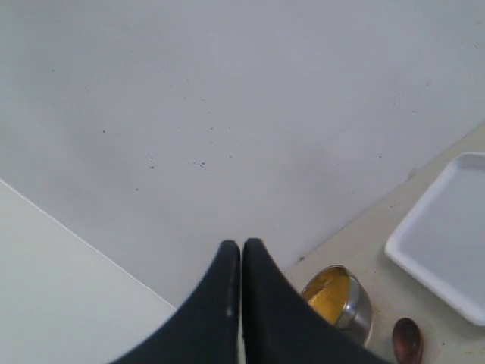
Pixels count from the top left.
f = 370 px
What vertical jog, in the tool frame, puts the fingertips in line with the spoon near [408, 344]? down 10.1 inches
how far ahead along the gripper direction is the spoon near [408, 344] 8.6 inches
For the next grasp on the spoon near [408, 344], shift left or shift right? right
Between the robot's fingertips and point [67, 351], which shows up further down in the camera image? point [67, 351]
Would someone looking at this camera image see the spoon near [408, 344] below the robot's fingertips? yes
